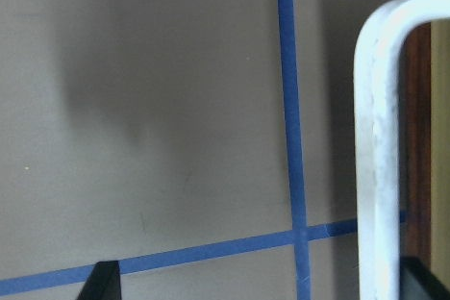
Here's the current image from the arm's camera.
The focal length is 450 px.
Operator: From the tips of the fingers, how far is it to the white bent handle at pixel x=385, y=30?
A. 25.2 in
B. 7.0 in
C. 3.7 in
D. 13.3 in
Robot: C
